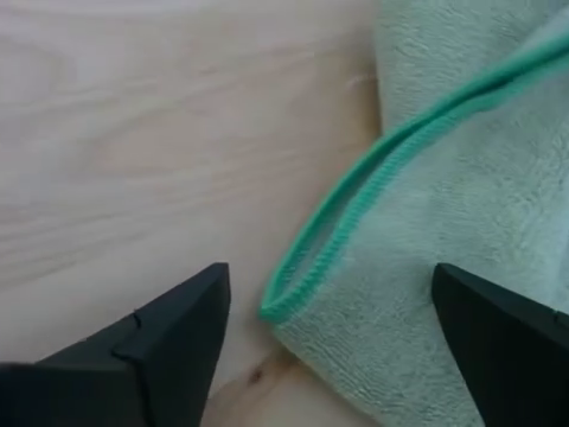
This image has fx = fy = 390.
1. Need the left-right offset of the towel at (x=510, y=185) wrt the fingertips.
2.1 inches right
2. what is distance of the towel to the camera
4.6 inches
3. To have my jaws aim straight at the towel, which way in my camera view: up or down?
Up
